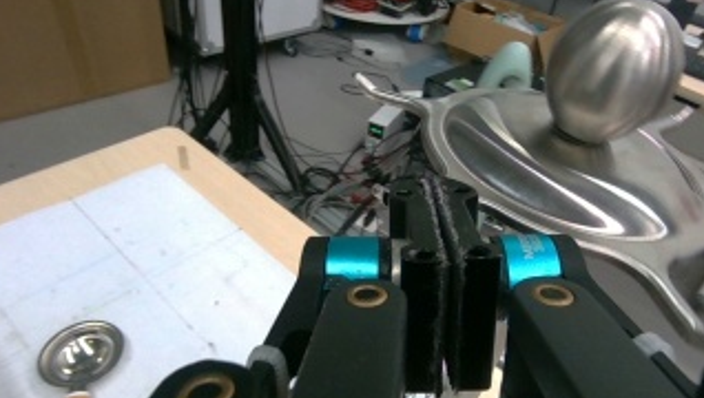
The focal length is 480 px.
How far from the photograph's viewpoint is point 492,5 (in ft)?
9.136

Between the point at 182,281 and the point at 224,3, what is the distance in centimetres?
113.3

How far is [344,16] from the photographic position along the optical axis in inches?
110.60

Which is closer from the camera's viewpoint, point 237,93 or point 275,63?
point 237,93

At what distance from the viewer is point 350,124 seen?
215.2 centimetres

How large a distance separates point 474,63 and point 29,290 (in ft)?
5.763

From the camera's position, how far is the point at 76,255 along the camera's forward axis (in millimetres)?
595

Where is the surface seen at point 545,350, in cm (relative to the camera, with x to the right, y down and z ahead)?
(2.4, 1.9, 5.9)

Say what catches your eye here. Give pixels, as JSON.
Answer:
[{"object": "round knob", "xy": [614, 67]}]

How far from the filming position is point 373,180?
1.802 meters

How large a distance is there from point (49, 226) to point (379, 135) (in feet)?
4.515

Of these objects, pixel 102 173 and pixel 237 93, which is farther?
pixel 237 93

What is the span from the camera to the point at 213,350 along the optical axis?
20.09 inches

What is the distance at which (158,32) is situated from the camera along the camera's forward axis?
212.2 cm

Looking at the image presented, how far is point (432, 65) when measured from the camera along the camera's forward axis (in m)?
2.719

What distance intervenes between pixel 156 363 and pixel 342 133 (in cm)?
166.9

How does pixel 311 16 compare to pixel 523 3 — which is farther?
pixel 523 3

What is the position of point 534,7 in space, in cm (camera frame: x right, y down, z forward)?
(117.9, -123.5, 303.1)
